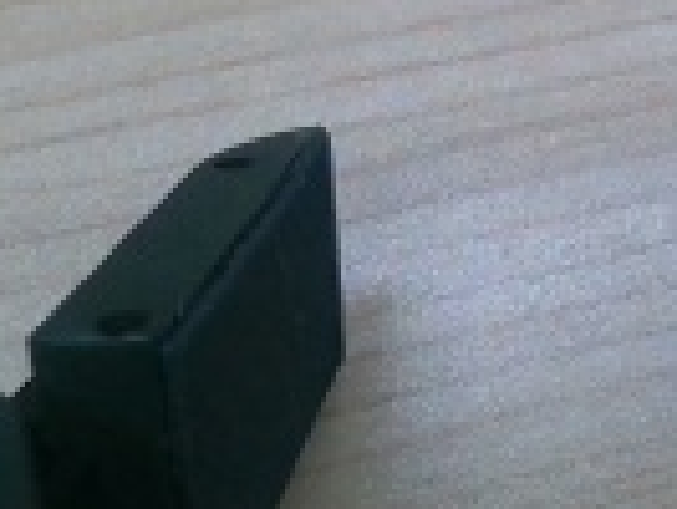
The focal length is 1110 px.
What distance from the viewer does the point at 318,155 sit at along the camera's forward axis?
9.3cm

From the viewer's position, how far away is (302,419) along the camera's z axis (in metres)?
0.092

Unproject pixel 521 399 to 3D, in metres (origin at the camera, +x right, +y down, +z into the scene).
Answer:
(0.018, 0.014, 0.109)

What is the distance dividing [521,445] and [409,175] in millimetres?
32

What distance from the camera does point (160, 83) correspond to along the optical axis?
13.1 cm

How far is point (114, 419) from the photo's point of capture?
71 millimetres

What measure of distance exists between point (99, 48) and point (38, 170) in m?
0.016

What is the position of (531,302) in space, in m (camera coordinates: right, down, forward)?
(0.020, 0.005, 0.113)

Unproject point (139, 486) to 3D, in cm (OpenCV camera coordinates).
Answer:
(-1.1, 1.4, 7.2)

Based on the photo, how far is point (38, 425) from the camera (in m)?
0.073

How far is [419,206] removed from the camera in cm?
11.9

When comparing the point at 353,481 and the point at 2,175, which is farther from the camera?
the point at 2,175

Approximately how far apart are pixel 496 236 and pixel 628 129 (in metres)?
0.019

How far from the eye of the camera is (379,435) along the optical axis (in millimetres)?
110

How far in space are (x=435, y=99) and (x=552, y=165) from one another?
0.051 feet

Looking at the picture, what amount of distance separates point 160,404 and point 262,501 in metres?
0.017

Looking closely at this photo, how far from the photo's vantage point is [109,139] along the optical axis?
12.9 cm

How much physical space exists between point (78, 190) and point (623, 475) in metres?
0.065

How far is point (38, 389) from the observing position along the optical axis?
72mm
